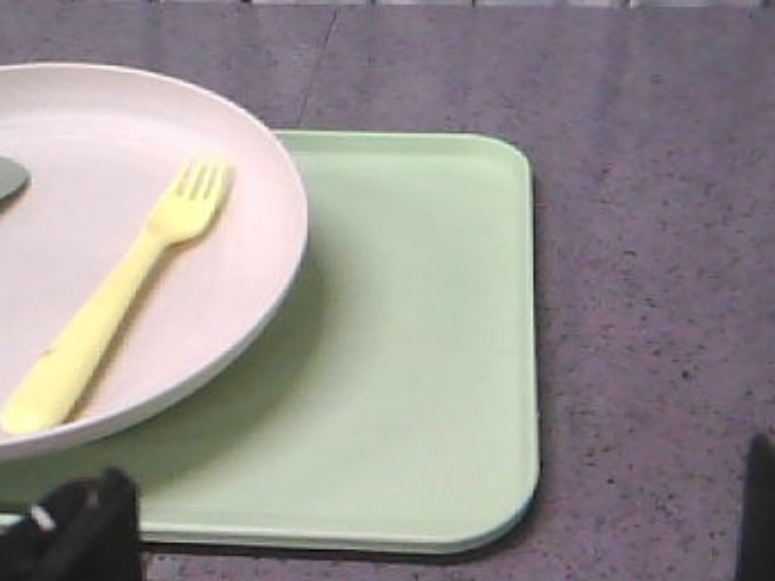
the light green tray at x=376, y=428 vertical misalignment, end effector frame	down: 13.7 cm
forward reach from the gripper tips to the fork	39.4 cm
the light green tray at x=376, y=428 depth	41.3 cm
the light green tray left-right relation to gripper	left
